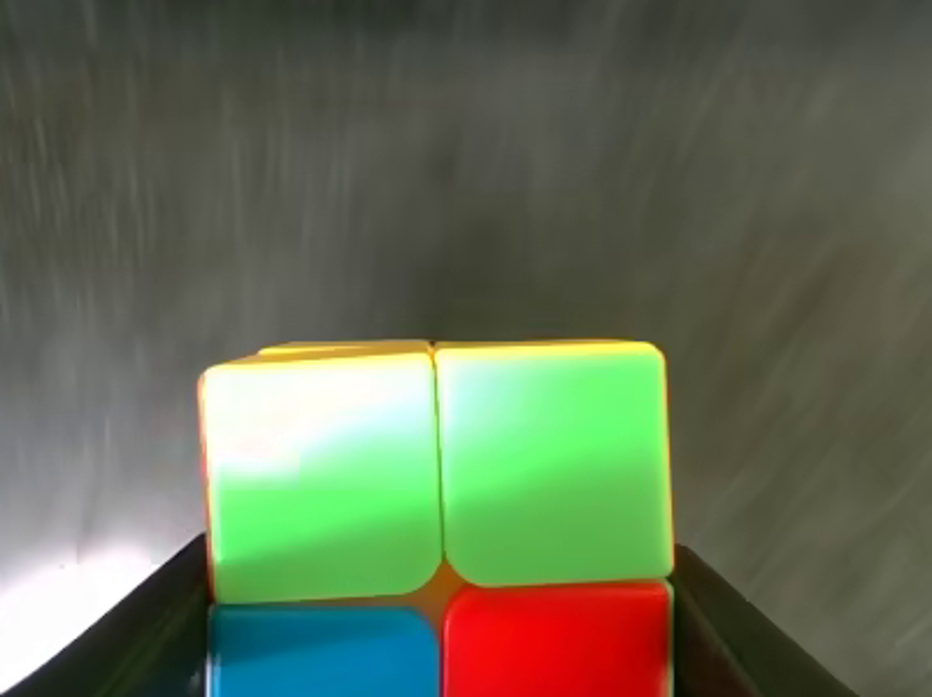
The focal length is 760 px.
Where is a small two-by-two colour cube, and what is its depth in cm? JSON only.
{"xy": [440, 475], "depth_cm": 8.0}
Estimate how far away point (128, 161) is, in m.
0.202
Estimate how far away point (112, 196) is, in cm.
20.1
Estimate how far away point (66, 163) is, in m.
0.200
